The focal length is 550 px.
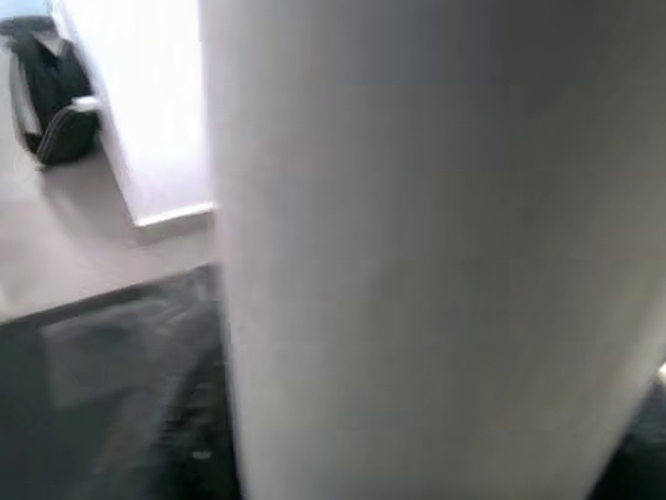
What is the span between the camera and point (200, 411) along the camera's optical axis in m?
0.061

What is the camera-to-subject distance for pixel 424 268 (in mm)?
49

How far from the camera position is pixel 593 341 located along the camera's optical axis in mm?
54

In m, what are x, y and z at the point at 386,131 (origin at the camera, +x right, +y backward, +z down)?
(0.004, -0.043, -0.009)

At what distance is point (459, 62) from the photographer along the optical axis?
0.040 m

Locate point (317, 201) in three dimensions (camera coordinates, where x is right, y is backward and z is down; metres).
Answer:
(-0.001, -0.048, -0.004)

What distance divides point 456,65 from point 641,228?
23 millimetres

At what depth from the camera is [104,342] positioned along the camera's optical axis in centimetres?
25.6

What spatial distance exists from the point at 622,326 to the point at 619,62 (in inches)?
1.05

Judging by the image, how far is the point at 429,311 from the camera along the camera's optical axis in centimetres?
5.1

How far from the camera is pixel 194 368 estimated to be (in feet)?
0.220

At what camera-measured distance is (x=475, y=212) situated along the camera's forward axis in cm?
4.6

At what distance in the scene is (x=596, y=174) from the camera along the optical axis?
0.044m

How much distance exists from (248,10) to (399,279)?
26 millimetres

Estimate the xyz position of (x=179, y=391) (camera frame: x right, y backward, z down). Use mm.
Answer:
(-18, -63, 16)

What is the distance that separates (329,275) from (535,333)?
0.021 meters

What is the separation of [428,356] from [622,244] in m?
0.020
